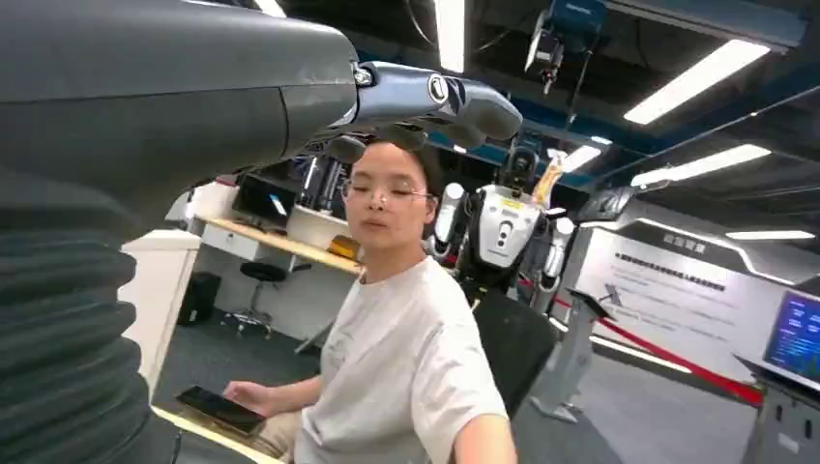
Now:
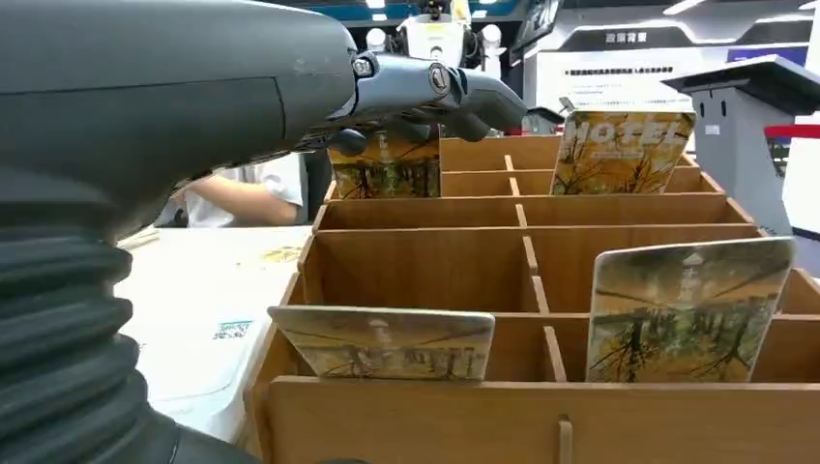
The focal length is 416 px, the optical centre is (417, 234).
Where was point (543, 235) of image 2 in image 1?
out of view
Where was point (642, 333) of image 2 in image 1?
out of view
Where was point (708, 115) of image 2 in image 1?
[786, 424]
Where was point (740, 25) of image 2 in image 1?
[801, 271]
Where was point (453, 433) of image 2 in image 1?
out of view
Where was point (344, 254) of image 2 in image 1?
out of view
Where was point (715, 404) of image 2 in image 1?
out of view
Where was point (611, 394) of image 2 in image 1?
out of view
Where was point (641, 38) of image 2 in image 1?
[699, 249]
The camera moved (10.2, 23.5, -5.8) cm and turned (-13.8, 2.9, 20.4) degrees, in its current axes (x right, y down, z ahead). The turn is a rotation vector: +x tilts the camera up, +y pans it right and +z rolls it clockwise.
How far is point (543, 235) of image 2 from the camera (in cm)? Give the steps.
Same point in image 1: out of view, so can't triangulate
Depth ≈ 18.8 cm
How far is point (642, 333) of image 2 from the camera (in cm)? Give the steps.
Same point in image 1: out of view, so can't triangulate
Depth ≈ 13.4 cm
